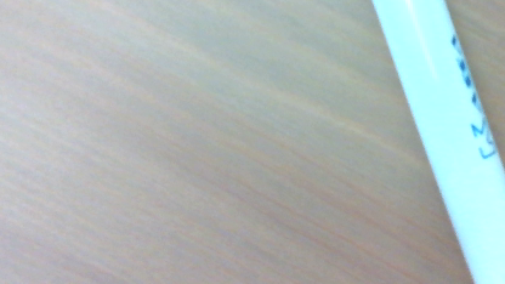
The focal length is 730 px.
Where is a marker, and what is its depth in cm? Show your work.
Pixel: (444, 95)
Opposite edges: (419, 132), (483, 109)
Apparent span = √((483 - 419)² + (132 - 109)²) = 68 px
True span ≈ 1.6 cm
Distance from the camera = focal length · true span / apparent span = 730 · 1.6 / 68 = 17.2 cm
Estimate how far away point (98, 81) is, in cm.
17.1
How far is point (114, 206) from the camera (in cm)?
17.1
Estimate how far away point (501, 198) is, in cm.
16.9
